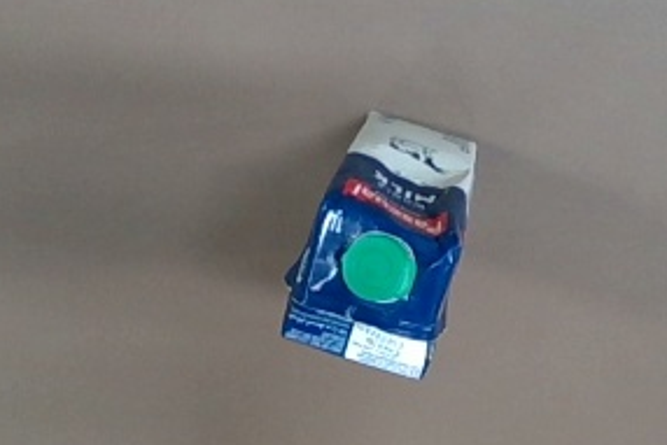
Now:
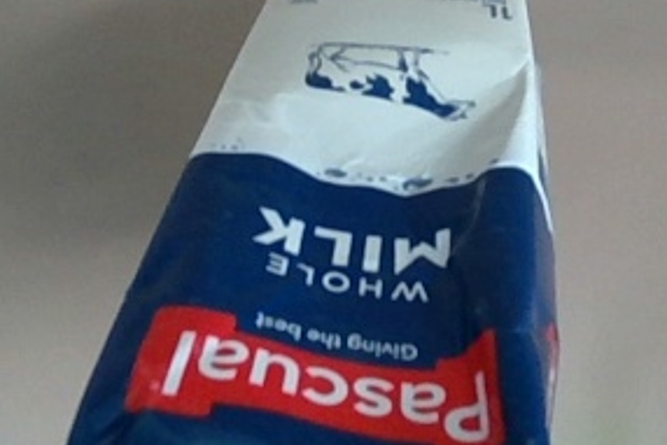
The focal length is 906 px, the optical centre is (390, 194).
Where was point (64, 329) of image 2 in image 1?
[100, 351]
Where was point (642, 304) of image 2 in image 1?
out of view
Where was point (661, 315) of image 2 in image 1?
out of view
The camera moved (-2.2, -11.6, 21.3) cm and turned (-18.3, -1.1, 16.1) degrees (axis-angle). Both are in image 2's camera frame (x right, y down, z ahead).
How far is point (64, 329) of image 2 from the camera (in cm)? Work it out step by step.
Same point in image 1: (100, 351)
Lens distortion: small
Without the rotation = (100, 351) rotated by (18.3, 1.1, -16.1) degrees = (137, 133)
Disparity in y = 133 − 329 = -196 px
Pixels from centre = 133 − 194 = -61 px
Depth = (focal length × move down − pixels from centre × move ahead) / disparity = (906 × (-11.6) − (-61) × 21.3) / (-196) = (-10509.6 − (-1299.3)) / (-196) = -9210.3 / (-196) = 47.0 cm
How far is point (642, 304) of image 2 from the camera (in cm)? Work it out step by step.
Same point in image 1: out of view, so can't triangulate
Depth ≈ 47.2 cm
